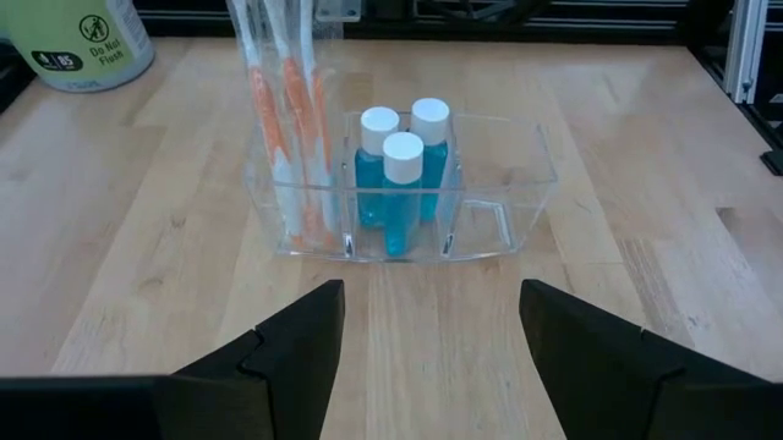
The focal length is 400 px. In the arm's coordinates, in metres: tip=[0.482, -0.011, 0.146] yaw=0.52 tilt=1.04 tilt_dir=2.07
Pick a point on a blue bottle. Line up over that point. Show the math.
Blue bottle: pixel (431, 111)
Spot straight below the gripper: (406, 424)
Gap right in the image ≈ 0.013 m
Gap up in the image ≈ 0.147 m
Image right, in the arm's axes = (cos(yaw), sin(yaw)) = (cos(0.52), sin(0.52)) = (0.868, 0.497)
Image up, in the arm's axes = (-sin(yaw), cos(yaw)) = (-0.497, 0.868)
Move = gap right * image right + gap up * image up = 0.013 * (0.868, 0.497) + 0.147 * (-0.497, 0.868) = (-0.062, 0.134) m
New position = tip + move = (0.482, -0.011) + (-0.062, 0.134) = (0.420, 0.123) m
Distance to move = sqrt((-0.062)^2 + 0.134^2) = 0.148 m
Already lined up (within 0.02 m)? 0.148 >= 0.02, so no
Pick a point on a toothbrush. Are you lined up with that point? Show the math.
Toothbrush: pixel (278, 152)
Spot straight below the gripper: (406, 424)
Gap right in the image ≈ -0.082 m
Gap up in the image ≈ 0.140 m
Image right, in the arm's axes = (cos(yaw), sin(yaw)) = (cos(0.52), sin(0.52)) = (0.868, 0.497)
Image up, in the arm's axes = (-sin(yaw), cos(yaw)) = (-0.497, 0.868)
Move = gap right * image right + gap up * image up = -0.082 * (0.868, 0.497) + 0.140 * (-0.497, 0.868) = (-0.141, 0.081) m
New position = tip + move = (0.482, -0.011) + (-0.141, 0.081) = (0.341, 0.070) m
Distance to move = sqrt((-0.141)^2 + 0.081^2) = 0.163 m
Lined up (within 0.02 m)? 0.163 >= 0.02, so no
